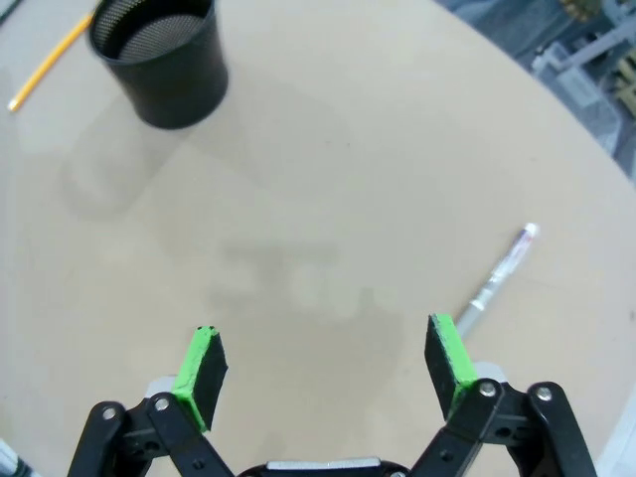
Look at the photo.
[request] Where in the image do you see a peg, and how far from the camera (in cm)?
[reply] peg not found
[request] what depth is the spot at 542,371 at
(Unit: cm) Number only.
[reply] 28.3
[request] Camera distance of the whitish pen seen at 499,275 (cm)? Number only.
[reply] 27.8
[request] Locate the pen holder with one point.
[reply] 164,65
